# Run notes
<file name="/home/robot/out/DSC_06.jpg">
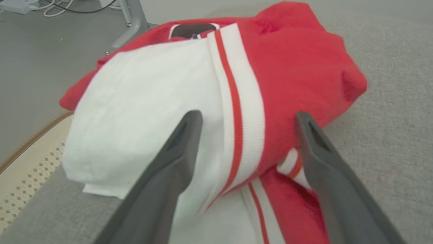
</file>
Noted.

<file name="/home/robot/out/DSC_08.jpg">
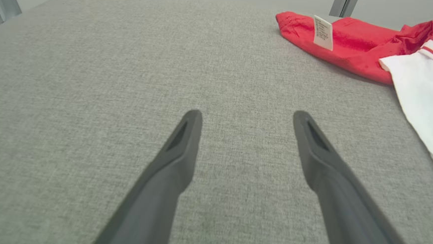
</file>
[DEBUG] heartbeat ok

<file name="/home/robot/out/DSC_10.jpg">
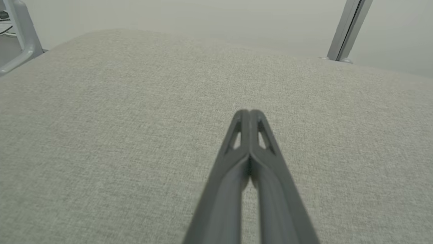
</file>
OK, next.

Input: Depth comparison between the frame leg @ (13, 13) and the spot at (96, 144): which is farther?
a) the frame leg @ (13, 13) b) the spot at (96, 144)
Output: a
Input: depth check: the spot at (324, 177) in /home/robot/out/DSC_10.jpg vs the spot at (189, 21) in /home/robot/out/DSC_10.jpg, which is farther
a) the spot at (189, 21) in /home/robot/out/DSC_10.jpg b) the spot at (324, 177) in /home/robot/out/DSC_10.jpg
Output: a
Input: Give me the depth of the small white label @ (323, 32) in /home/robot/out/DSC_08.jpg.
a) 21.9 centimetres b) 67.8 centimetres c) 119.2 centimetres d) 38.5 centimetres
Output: a
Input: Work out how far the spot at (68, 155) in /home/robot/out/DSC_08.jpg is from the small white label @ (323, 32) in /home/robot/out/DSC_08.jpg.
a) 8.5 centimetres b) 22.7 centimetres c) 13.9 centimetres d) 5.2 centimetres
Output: b
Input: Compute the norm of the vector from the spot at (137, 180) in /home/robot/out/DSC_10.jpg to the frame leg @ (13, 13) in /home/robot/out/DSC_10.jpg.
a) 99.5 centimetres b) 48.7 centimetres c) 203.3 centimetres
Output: a
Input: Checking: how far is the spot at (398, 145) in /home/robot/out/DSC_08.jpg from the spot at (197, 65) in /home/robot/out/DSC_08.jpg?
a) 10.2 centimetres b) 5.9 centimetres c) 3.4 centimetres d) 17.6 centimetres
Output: d
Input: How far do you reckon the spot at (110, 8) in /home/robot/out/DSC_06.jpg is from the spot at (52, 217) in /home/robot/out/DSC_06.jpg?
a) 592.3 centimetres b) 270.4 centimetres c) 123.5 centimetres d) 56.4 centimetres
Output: c
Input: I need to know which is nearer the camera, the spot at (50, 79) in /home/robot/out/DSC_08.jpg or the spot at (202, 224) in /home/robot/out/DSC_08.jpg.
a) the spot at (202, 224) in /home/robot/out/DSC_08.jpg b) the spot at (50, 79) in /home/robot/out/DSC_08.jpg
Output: a
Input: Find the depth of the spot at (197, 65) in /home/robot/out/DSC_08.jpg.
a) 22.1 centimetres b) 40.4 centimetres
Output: a
